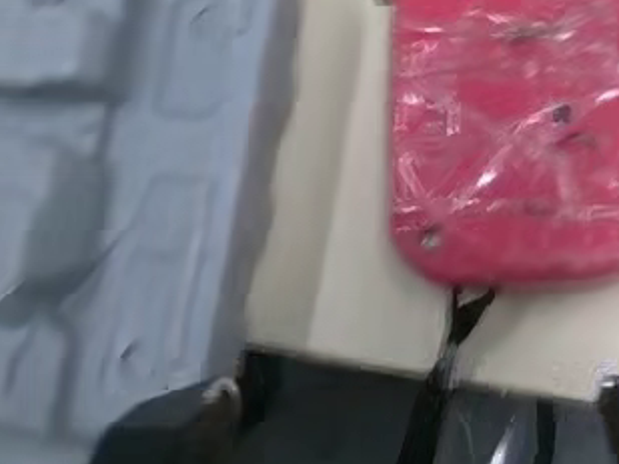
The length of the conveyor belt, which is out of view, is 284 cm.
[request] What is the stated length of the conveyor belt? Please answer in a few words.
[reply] 284 cm
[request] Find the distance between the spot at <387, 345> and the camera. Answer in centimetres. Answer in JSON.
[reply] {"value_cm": 15.3}
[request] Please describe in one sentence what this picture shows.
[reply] A red object with rounded corners and a shiny, clear plastic-like covering lies on a pale surface beside a grey moulded tray, with dark parts along the bottom edge.
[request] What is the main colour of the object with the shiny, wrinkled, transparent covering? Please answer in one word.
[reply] Red
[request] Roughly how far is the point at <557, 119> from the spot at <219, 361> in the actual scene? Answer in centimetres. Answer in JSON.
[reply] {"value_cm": 7.3}
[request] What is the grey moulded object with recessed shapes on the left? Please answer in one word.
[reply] Tray
